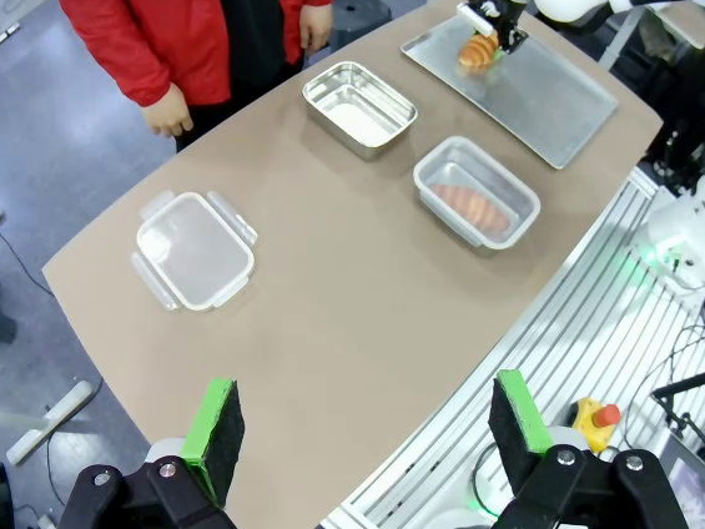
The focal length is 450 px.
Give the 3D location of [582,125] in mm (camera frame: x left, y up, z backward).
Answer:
(-471, 287, -820)

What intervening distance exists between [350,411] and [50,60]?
2.69m

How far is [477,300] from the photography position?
2.199 feet

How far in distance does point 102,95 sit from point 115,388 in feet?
6.32

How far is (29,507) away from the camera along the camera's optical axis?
1.23 meters

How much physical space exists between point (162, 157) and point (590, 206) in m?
1.68

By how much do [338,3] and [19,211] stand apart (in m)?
1.68

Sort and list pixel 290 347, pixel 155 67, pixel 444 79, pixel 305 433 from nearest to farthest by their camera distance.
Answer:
pixel 305 433, pixel 290 347, pixel 155 67, pixel 444 79

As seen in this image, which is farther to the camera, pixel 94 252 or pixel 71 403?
pixel 71 403

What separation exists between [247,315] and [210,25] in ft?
1.64

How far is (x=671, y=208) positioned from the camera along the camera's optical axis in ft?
2.70

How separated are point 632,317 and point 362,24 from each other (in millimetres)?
1376

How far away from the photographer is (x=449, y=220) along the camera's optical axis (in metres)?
0.68

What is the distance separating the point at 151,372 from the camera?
23.83 inches

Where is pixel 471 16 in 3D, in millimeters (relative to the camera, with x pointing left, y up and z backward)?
(-209, 443, -707)

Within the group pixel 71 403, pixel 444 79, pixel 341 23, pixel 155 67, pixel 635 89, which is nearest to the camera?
pixel 155 67

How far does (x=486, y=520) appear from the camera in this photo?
25.41 inches

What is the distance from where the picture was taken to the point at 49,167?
1.77 m

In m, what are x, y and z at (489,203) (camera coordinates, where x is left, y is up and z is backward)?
(-0.227, 0.100, -0.722)

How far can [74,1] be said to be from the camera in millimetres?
522

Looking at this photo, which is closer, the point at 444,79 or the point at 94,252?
the point at 94,252

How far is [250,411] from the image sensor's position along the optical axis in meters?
0.59

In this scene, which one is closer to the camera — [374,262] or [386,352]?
[386,352]
